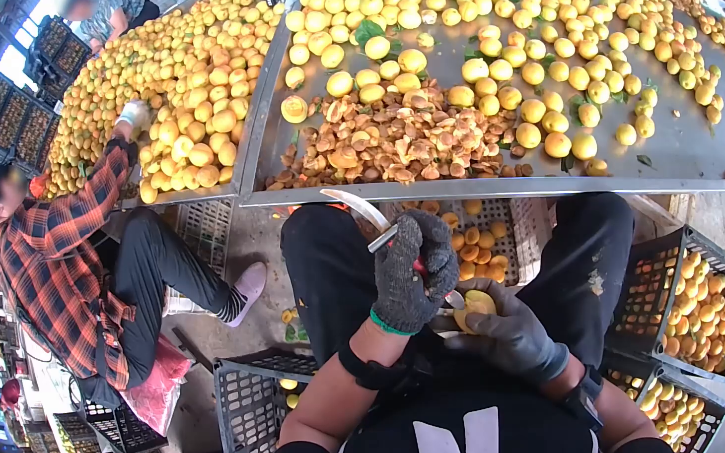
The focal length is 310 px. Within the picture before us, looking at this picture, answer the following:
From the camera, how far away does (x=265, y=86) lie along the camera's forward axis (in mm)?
578

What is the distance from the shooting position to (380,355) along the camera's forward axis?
0.993 ft

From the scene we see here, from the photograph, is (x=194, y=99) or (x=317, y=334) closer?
(x=317, y=334)

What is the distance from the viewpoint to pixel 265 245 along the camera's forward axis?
38.23 inches

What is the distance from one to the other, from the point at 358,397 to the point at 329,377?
0.134ft

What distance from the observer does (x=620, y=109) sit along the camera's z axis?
42.8 centimetres

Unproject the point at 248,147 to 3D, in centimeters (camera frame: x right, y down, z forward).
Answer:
(-22.4, -14.8, 54.9)

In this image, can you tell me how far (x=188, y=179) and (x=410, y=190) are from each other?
1.440 feet

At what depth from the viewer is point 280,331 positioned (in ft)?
2.96

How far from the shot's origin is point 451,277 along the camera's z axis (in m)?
0.29

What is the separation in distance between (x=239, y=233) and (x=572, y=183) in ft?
3.25

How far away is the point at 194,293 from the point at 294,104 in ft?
1.84

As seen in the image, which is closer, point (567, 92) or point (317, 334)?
point (317, 334)

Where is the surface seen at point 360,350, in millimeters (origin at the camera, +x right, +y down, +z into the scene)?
(-5, 132, 308)

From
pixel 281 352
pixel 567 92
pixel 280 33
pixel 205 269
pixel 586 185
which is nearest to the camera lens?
pixel 586 185

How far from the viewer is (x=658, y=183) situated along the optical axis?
339 mm

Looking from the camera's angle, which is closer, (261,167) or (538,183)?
(538,183)

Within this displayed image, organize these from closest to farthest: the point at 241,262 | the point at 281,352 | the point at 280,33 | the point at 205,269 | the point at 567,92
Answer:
1. the point at 567,92
2. the point at 280,33
3. the point at 205,269
4. the point at 281,352
5. the point at 241,262

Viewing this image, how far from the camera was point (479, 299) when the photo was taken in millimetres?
320

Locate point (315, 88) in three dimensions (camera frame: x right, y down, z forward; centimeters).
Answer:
(-11.9, -32.4, 66.5)

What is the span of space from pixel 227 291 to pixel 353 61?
0.72m

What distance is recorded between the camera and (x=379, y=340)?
30.1cm

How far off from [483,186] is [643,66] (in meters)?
0.60
